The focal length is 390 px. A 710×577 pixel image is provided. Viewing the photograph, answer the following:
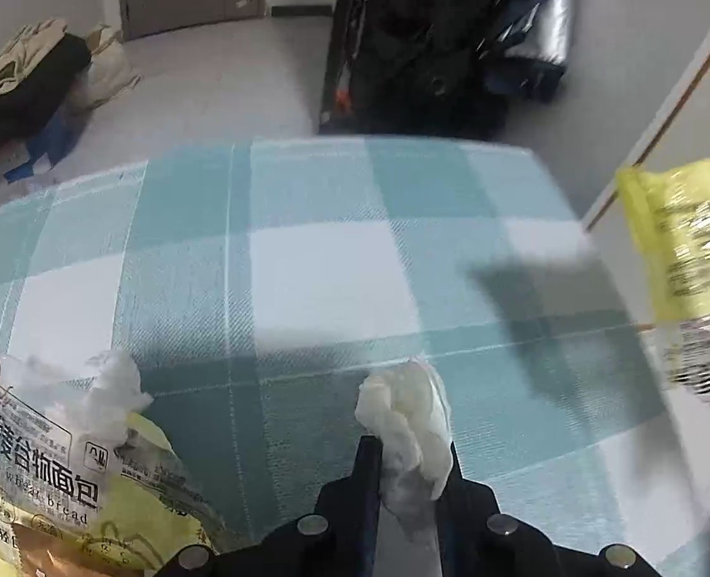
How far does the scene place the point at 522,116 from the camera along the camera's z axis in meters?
0.369

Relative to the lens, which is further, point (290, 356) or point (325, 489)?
point (290, 356)

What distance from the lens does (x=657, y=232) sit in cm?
9.8

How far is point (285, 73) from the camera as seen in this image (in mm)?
1267

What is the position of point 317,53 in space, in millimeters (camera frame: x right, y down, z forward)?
(-187, -1006, 1427)

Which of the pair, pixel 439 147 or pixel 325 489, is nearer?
pixel 325 489

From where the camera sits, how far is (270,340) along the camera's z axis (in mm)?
162

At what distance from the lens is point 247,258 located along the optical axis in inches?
7.34

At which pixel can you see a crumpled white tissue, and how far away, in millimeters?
(411, 425), 100 millimeters

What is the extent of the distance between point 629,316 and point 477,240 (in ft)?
0.350

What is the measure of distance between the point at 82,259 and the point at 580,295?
282 mm

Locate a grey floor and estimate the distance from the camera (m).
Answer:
(204, 97), 1.129 m

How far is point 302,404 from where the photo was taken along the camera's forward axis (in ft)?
0.484

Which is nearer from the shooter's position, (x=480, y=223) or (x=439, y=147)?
(x=480, y=223)

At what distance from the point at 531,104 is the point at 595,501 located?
1.246 feet

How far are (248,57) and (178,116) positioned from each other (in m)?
0.538

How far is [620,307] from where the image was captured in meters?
0.196

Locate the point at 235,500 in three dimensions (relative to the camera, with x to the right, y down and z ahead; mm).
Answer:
(-46, 75, 122)

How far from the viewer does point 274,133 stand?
1.002 meters

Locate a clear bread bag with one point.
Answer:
(27, 437)
